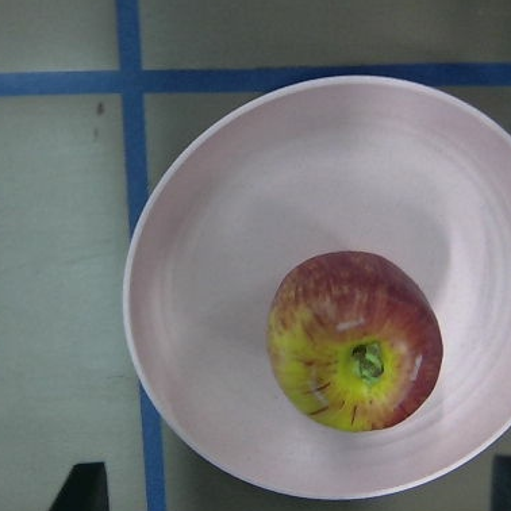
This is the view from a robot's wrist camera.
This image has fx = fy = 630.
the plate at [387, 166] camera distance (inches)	11.2
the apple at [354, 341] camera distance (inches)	9.2
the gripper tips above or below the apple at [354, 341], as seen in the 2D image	below
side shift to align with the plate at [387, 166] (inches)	right 2.0
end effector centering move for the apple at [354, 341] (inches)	right 1.1, up 0.6
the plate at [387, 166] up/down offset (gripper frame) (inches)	up 3.2
